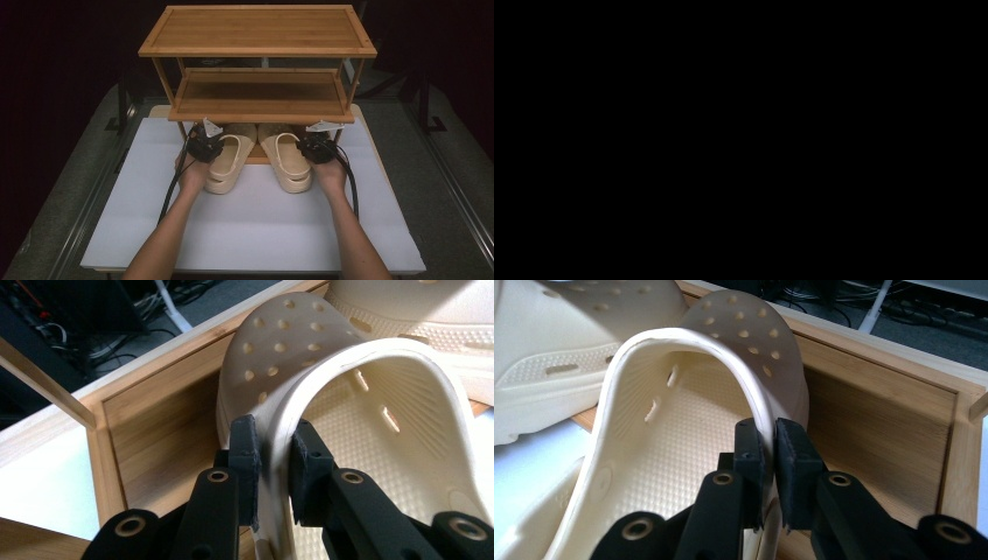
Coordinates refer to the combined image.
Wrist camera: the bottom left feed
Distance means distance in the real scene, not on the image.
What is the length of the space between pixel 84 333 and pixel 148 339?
39.3 centimetres

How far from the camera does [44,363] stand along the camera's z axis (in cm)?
127.0

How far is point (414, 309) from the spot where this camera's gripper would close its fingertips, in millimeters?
122

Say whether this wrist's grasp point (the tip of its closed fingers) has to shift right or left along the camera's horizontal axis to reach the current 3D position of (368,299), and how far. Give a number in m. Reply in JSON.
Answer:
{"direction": "right", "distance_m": 0.070}

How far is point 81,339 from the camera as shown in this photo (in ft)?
5.226

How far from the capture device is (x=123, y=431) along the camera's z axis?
228mm

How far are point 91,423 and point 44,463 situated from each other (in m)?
0.060

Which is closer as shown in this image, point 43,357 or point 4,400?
point 4,400

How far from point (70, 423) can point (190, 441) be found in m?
0.145

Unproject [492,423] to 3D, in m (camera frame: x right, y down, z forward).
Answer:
(0.164, 0.003, 0.168)

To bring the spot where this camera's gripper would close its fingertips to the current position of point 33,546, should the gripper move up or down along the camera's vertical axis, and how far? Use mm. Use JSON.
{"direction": "down", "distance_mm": 47}

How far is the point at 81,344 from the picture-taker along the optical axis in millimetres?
1603

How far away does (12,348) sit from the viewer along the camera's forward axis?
0.177 metres

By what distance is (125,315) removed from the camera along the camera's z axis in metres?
1.402

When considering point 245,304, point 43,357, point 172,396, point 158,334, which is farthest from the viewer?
point 158,334

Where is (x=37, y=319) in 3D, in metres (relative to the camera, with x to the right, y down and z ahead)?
(-1.196, -0.577, 1.434)

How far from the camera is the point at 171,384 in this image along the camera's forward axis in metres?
0.250

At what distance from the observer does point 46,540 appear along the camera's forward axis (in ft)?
0.384

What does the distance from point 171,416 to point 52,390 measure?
93 mm

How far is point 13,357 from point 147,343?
161.4 cm

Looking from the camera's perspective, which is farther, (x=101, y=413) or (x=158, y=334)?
(x=158, y=334)

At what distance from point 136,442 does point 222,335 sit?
0.147 m

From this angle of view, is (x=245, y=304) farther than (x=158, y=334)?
No

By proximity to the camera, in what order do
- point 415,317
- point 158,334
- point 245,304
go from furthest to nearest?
point 158,334, point 245,304, point 415,317

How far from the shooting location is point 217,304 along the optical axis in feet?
5.973

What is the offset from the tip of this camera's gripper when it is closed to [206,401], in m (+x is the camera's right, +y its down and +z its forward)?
(-0.046, -0.024, 0.113)

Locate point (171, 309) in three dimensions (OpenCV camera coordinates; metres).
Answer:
(-0.530, -0.777, 1.773)
